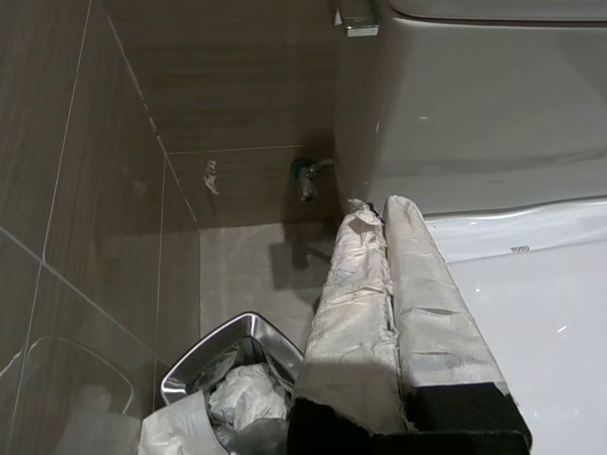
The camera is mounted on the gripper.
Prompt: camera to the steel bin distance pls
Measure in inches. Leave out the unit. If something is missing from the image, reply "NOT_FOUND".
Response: 28.7

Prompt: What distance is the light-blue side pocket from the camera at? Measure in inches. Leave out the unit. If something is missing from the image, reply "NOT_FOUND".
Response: NOT_FOUND

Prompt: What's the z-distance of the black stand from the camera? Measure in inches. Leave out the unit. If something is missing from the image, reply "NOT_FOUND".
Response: NOT_FOUND

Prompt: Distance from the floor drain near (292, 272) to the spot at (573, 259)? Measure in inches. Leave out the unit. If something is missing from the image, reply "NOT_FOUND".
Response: NOT_FOUND

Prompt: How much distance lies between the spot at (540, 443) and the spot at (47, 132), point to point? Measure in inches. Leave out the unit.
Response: 20.9

